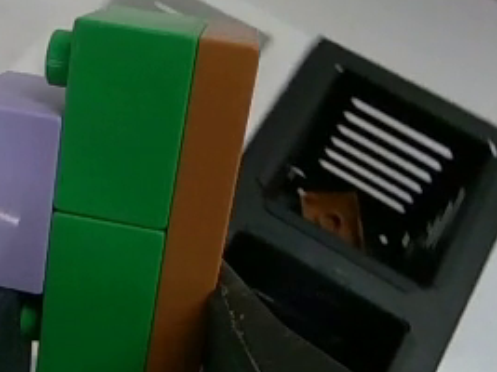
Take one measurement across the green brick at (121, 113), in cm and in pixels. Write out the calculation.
Actual span ≈ 1.9 cm
Opposite edges: (65, 103), (182, 125)
Apparent span = √((182 − 65)² + (125 − 103)²) = 119 px
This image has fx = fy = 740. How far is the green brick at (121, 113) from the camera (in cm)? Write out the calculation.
Depth = focal length × actual span / apparent span = 740 × 1.9 / 119 = 11.8 cm
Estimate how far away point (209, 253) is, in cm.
12.2
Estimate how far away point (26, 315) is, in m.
0.129
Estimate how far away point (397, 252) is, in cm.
40.2
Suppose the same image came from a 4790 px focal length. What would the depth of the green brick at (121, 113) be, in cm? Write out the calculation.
Depth = focal length × actual span / apparent span = 4790 × 1.9 / 119 = 76.5 cm
